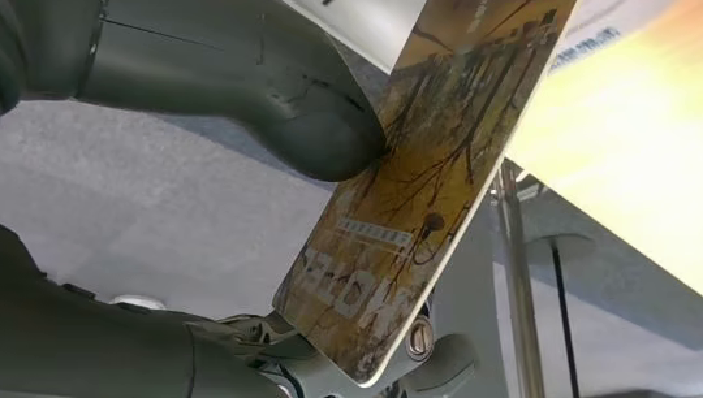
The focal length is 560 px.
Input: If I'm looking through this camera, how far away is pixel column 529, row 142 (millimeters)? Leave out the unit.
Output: 265
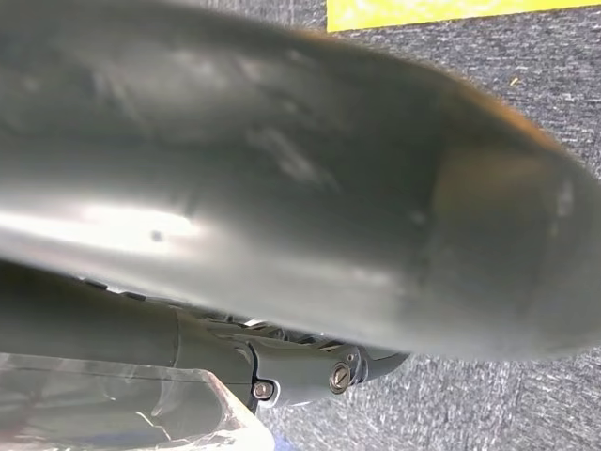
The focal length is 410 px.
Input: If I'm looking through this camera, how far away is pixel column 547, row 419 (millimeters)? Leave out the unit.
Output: 631
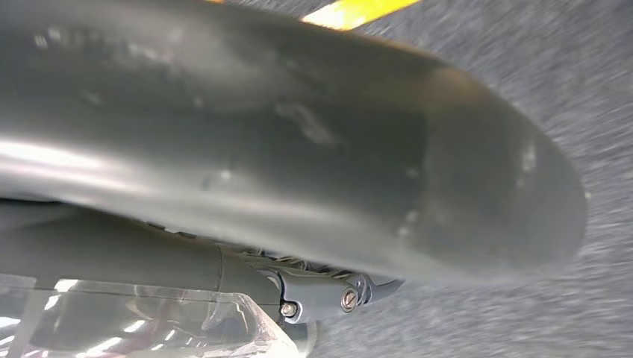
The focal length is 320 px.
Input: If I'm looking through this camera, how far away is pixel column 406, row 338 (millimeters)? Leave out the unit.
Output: 814
